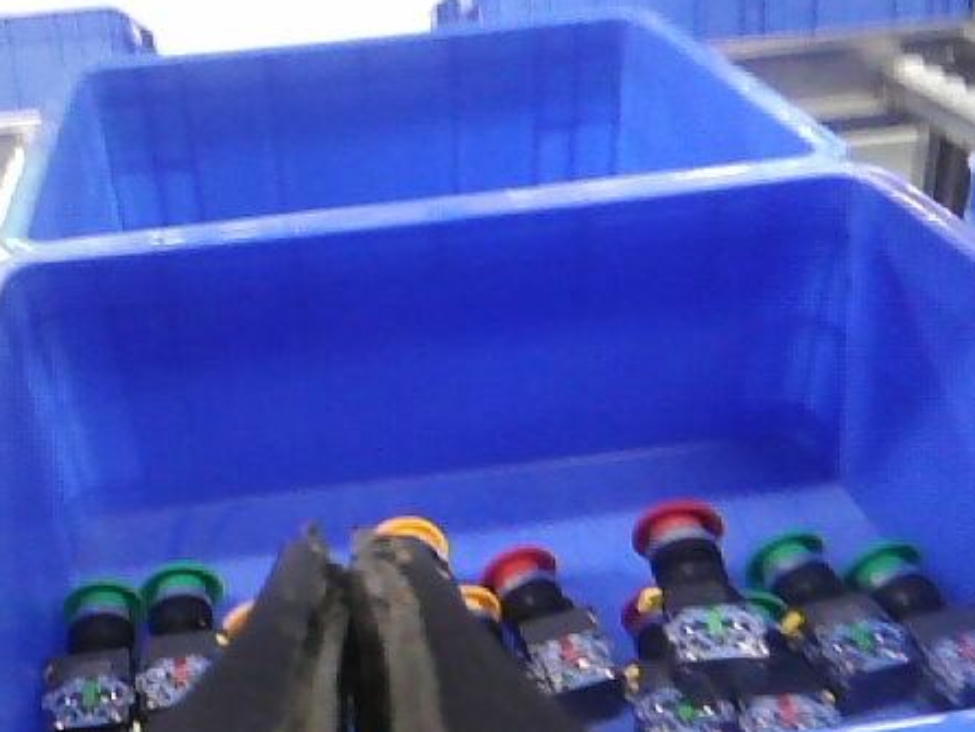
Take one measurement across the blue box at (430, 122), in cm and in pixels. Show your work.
Actual size ≈ 43.0 cm
Edge pixels: (28, 164), (765, 89)
Size in the image = √((765 - 28)² + (164 - 89)²) = 741 px
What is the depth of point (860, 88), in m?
1.221
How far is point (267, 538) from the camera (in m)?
0.562
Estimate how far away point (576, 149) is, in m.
0.844
